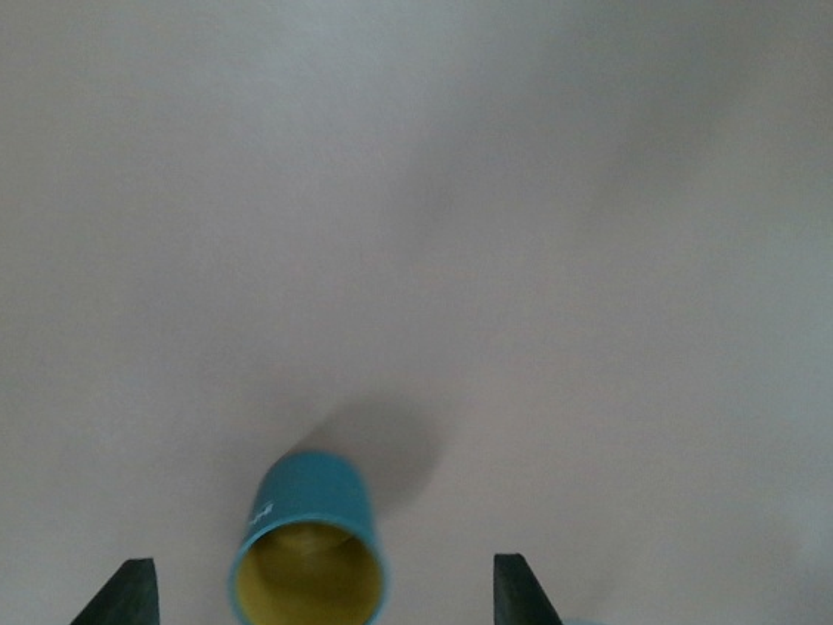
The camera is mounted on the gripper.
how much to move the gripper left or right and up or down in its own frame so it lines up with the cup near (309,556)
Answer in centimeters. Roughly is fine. Left 2 cm, down 10 cm
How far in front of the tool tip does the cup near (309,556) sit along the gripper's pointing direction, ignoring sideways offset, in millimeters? 203 mm
